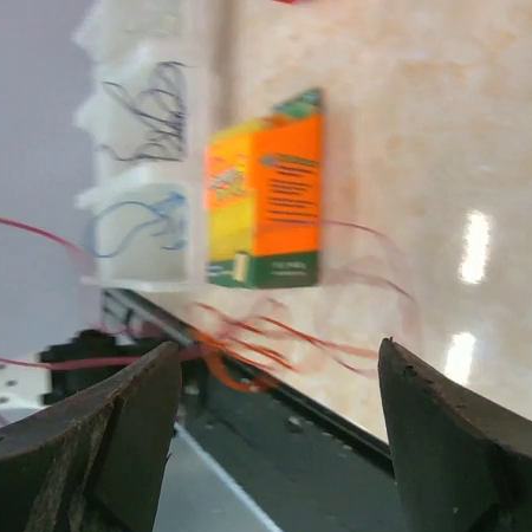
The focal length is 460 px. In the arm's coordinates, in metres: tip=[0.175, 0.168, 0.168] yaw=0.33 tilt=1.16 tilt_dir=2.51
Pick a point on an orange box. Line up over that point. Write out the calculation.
Orange box: at (264, 160)
Spot straight below the gripper: (521, 323)
Error right in the picture: about -0.159 m
Error up in the picture: about 0.109 m
Picture right, in the arm's axes = (cos(yaw), sin(yaw)) = (cos(0.33), sin(0.33)) = (0.946, 0.324)
Picture up, in the arm's axes = (-sin(yaw), cos(yaw)) = (-0.324, 0.946)
Move = error right * picture right + error up * picture up = -0.159 * (0.946, 0.324) + 0.109 * (-0.324, 0.946) = (-0.186, 0.052) m
Goal = tip + move = (0.175, 0.168) + (-0.186, 0.052) = (-0.011, 0.220) m
Distance to move = sqrt((-0.186)^2 + 0.052^2) = 0.193 m
Lined up before moving (within 0.02 m)? 0.193 >= 0.02, so no
